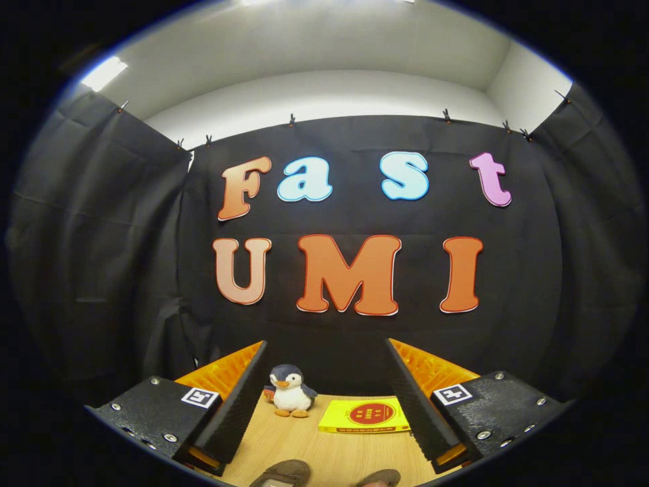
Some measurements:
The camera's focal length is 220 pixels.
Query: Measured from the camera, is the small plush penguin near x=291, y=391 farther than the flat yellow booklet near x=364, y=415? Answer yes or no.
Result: yes
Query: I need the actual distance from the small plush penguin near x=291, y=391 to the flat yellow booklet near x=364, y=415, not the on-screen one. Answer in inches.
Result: 9.1
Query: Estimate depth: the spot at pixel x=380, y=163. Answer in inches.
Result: 32.8
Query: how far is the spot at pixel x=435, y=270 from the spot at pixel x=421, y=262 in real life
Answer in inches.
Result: 2.4
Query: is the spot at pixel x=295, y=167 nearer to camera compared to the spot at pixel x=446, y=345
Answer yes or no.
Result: no
